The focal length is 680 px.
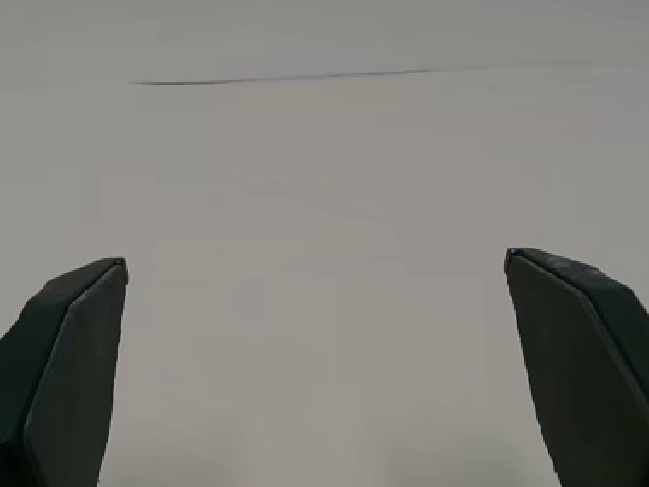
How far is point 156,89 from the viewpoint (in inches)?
15.50

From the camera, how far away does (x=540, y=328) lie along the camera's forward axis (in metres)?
0.11

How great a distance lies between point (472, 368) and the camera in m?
0.21

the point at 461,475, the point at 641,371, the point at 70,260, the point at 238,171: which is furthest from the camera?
the point at 238,171

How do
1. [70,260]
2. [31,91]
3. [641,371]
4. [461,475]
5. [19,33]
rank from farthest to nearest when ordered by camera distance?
[19,33] → [31,91] → [70,260] → [461,475] → [641,371]

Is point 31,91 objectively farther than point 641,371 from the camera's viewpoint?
Yes

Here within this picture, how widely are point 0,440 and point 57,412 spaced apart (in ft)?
0.04

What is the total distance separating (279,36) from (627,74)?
223 millimetres

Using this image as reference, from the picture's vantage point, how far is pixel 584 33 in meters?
0.47

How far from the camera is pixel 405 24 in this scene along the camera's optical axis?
49.0 cm

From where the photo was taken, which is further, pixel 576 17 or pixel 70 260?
pixel 576 17

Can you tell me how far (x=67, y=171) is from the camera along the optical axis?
0.31 metres

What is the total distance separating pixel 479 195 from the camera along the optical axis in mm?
298

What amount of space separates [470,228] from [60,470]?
21.5 centimetres

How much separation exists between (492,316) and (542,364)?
12.5cm

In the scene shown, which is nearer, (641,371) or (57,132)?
(641,371)

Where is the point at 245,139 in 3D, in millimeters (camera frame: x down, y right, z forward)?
(-53, -41, 341)

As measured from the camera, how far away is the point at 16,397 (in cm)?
8.0

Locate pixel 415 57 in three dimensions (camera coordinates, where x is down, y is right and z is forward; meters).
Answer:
(-0.118, 0.057, 0.437)

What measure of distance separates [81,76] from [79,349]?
359 mm

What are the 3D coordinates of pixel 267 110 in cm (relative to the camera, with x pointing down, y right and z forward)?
(-7.3, -3.2, 37.2)

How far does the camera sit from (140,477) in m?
0.17

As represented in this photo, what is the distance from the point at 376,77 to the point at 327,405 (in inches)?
10.31
